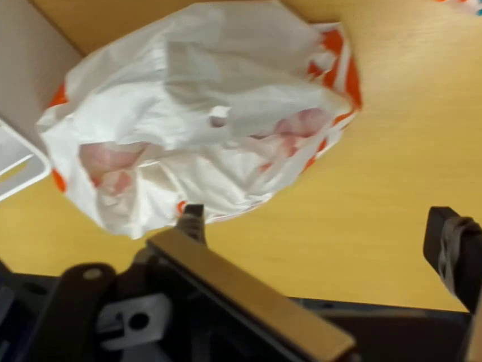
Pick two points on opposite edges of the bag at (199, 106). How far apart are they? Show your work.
True span ≈ 19.8 cm
Edges: (160, 20), (247, 210)
Span in the image = √((247 − 160)² + (210 − 20)²) = 209 px
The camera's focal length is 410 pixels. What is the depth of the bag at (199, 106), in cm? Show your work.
Distance from the camera = focal length × true span / span in the image = 410 × 19.8 / 209 = 38.8 cm
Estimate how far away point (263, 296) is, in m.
0.091
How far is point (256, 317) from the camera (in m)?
0.083
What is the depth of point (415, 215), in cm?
64.4
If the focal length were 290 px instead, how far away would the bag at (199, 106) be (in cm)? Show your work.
Distance from the camera = focal length × true span / span in the image = 290 × 19.8 / 209 = 27.5 cm
